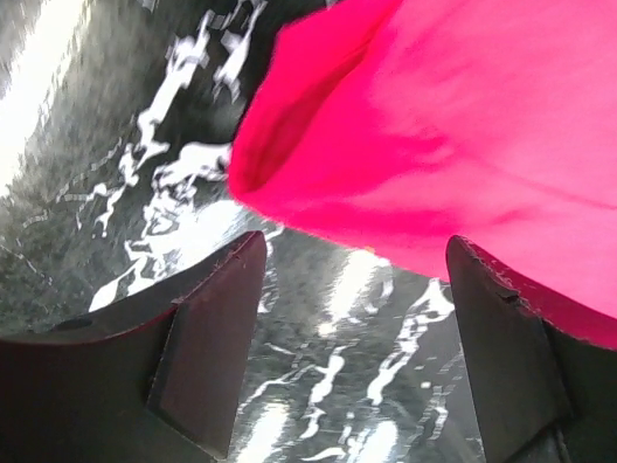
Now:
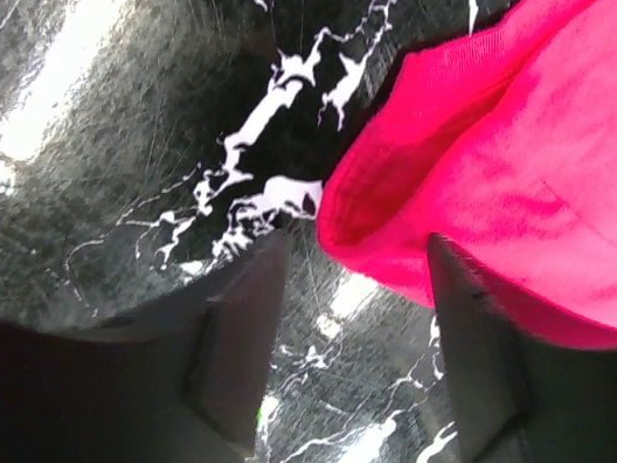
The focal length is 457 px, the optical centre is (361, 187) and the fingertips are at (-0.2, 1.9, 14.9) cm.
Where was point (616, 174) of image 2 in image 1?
[487, 110]
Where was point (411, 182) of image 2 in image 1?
[306, 137]
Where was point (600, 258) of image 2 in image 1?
[496, 187]
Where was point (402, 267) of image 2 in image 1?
[313, 211]
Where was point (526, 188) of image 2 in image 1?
[407, 130]
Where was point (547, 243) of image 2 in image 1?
[436, 175]
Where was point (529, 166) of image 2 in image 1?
[406, 110]
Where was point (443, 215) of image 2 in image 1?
[340, 162]
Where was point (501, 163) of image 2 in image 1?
[382, 111]
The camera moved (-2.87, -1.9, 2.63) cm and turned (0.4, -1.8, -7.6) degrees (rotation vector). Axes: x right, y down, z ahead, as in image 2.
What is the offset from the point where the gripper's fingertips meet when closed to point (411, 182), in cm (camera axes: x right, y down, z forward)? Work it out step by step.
Match in image 1: (306, 137)
Lens distortion: small
With the camera's turn undone = (306, 137) rotated by (-0.4, 1.8, 7.6) degrees = (327, 135)
Disparity in x = 327 − 411 = -84 px
Pixels from centre = 327 − 361 = -34 px
Depth = (focal length × move right − pixels from centre × move ahead) ÷ disparity = (457 × (-2.87) − (-34) × 2.63) ÷ (-84) = (-1311.59 − (-89.42)) ÷ (-84) = -1222.17 ÷ (-84) = 14.5 cm
Right of the camera = (x − centre x) × depth ÷ focal length = (411 − 361) × 14.5 ÷ 457 = 1.6 cm
Down from the camera = (y − centre y) × depth ÷ focal length = (182 − 187) × 14.5 ÷ 457 = -0.2 cm
From the fingertips = (right, down, depth) − fingertips = (1.6, -0.2, 14.5) − (-0.2, 1.9, 14.9) = (1.8, -2.1, -0.4) cm
Is that point where the fingertips would close? maybe
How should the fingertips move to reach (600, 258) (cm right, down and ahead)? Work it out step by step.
Match in image 1: (496, 187)
Lens distortion: small
With the camera's turn undone = (496, 187) rotated by (-0.4, 1.8, 7.6) degrees = (510, 209)
Disparity in x = 510 − 600 = -90 px
Pixels from centre = 510 − 361 = 149 px
Depth = (focal length × move right − pixels from centre × move ahead) ÷ disparity = (457 × (-2.87) − 149 × 2.63) ÷ (-90) = (-1311.59 − 391.87) ÷ (-90) = -1703.46 ÷ (-90) = 18.9 cm
Right of the camera = (x − centre x) × depth ÷ focal length = (600 − 361) × 18.9 ÷ 457 = 9.9 cm
Down from the camera = (y − centre y) × depth ÷ focal length = (258 − 187) × 18.9 ÷ 457 = 2.9 cm
From the fingertips = (right, down, depth) − fingertips = (9.9, 2.9, 18.9) − (-0.2, 1.9, 14.9) = (10.1, 1.0, 4.0) cm
Is that point where the fingertips would close? no
